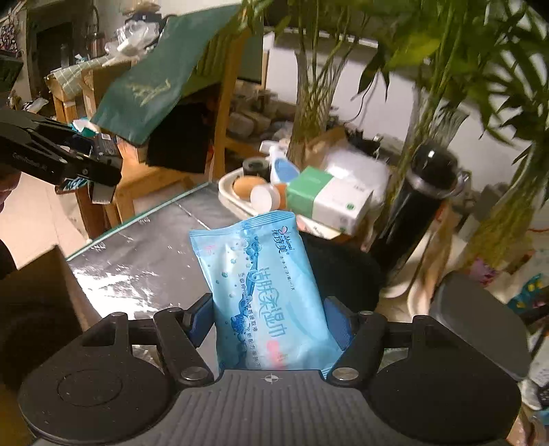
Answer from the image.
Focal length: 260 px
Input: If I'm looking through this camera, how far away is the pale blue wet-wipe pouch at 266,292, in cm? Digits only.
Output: 14.6
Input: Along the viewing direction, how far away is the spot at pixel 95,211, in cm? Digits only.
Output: 92.6
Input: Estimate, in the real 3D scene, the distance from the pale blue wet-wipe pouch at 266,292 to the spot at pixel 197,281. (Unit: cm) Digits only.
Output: 26.5
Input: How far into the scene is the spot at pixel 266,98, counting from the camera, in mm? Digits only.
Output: 1040
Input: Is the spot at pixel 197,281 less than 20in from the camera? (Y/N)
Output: Y
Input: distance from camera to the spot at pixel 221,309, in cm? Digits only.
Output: 13.9
